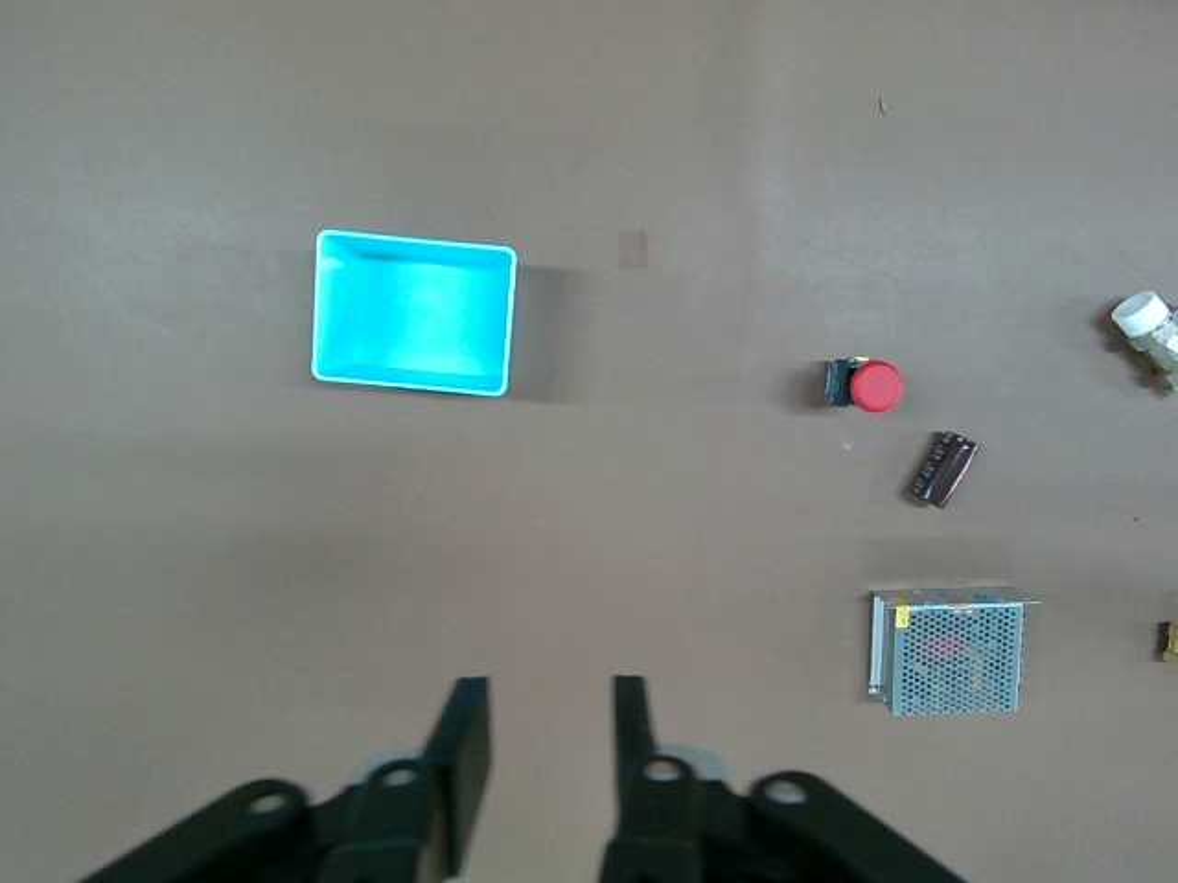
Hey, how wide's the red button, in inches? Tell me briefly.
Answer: Roughly 1.5 inches.
